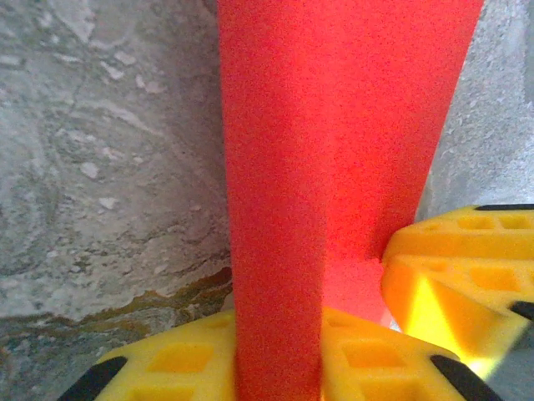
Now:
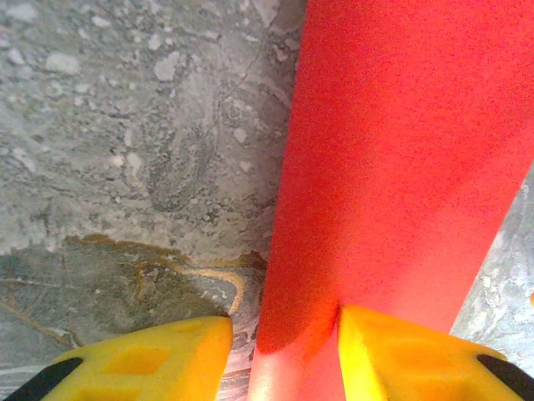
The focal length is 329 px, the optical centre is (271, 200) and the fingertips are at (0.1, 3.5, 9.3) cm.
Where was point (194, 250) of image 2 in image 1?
[71, 307]
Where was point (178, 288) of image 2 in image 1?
[64, 353]
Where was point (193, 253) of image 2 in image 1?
[71, 311]
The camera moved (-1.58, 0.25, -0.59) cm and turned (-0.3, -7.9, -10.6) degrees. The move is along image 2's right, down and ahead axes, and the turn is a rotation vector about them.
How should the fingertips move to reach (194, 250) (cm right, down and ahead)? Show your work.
Match in image 1: (71, 307)
Lens distortion: small
Without the rotation = (71, 307) rotated by (0.3, 7.9, 10.6) degrees = (114, 266)
Disparity in x = 114 - 194 = -80 px
Pixels from centre = 114 - 271 = -157 px
Depth = (focal length · move right - pixels from centre · move ahead) / disparity = (329 · (-1.58) - (-157) · (-0.59)) / (-80) = (-519.82 - 92.63) / (-80) = -612.45 / (-80) = 7.7 cm
Right of the camera = (x - centre x) · depth / focal length = (194 - 271) · 7.7 / 329 = -1.8 cm
Down from the camera = (y - centre y) · depth / focal length = (250 - 200) · 7.7 / 329 = 1.2 cm
From the fingertips = (right, down, depth) - fingertips = (-1.8, 1.2, 7.7) - (0.1, 3.5, 9.3) = (-1.9, -2.3, -1.6) cm
Is that point where the fingertips would close? no
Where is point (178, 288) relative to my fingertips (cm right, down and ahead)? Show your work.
Match in image 1: (64, 353)
Lens distortion: small
Without the rotation = (64, 353) rotated by (0.3, 7.9, 10.6) degrees = (101, 306)
Disparity in x = 101 - 178 = -77 px
Pixels from centre = 101 - 271 = -170 px
Depth = (focal length · move right - pixels from centre · move ahead) / disparity = (329 · (-1.58) - (-170) · (-0.59)) / (-77) = (-519.82 - 100.3) / (-77) = -620.12 / (-77) = 8.1 cm
Right of the camera = (x - centre x) · depth / focal length = (178 - 271) · 8.1 / 329 = -2.3 cm
Down from the camera = (y - centre y) · depth / focal length = (288 - 200) · 8.1 / 329 = 2.2 cm
From the fingertips = (right, down, depth) - fingertips = (-2.3, 2.2, 8.1) - (0.1, 3.5, 9.3) = (-2.4, -1.3, -1.2) cm
Is that point where the fingertips would close? maybe
